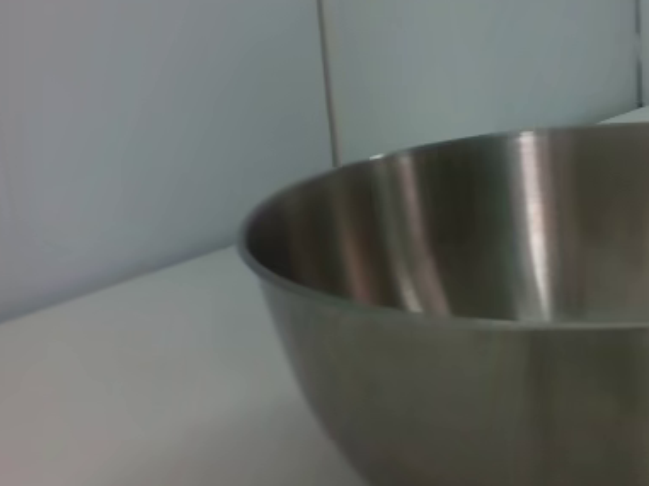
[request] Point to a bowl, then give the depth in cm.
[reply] (600, 331), 21 cm
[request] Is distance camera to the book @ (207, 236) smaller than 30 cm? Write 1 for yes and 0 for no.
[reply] not in the image
